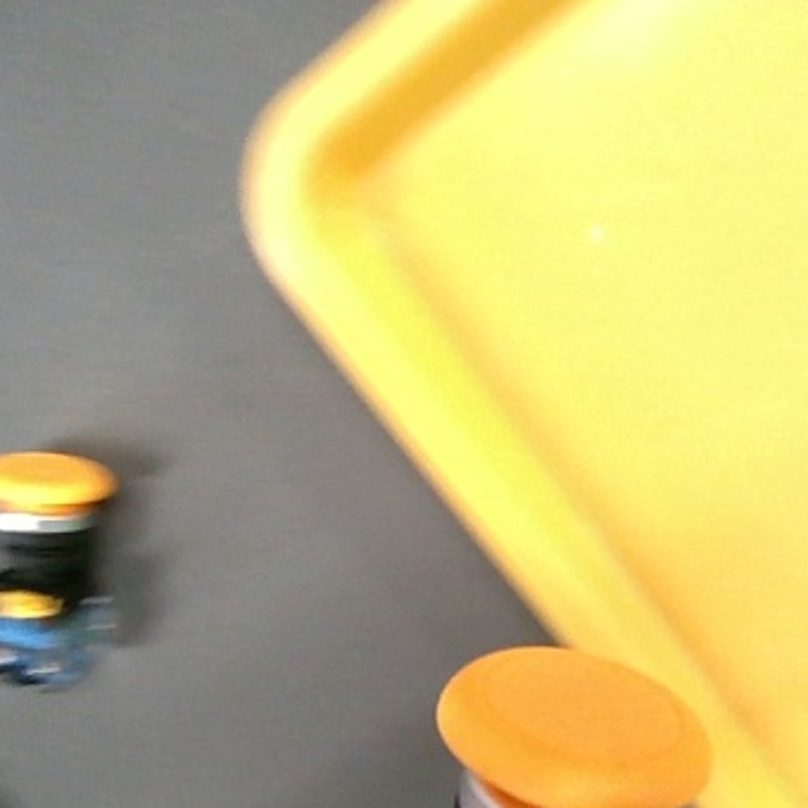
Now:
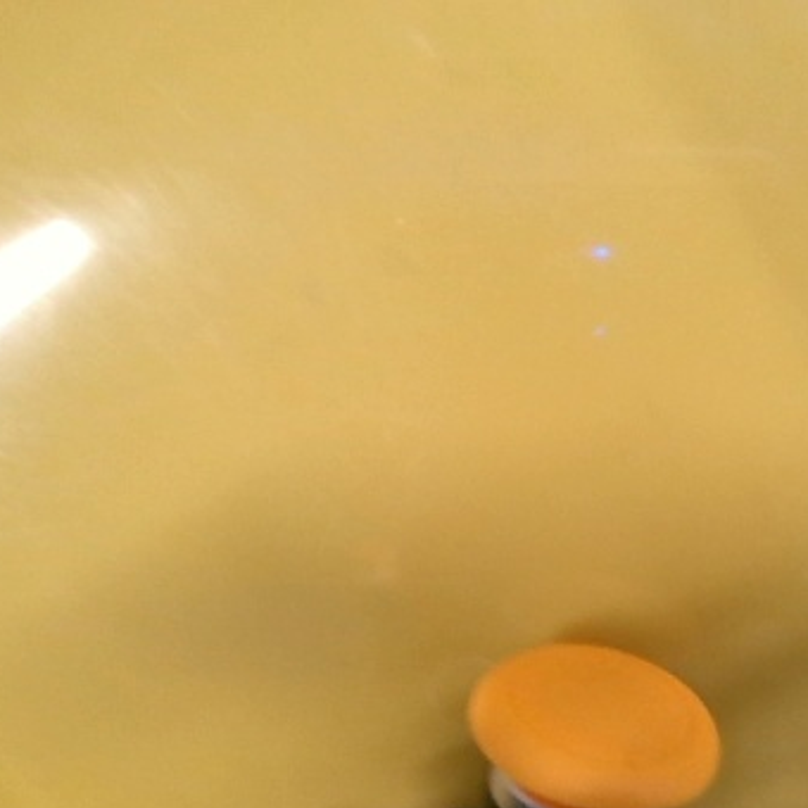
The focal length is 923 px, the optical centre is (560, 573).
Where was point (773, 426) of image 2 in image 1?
out of view
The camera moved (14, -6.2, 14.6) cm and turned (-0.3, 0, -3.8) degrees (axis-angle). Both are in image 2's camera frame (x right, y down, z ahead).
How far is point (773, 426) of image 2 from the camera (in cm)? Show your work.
Match in image 1: out of view, so can't triangulate
Depth ≈ 14.4 cm
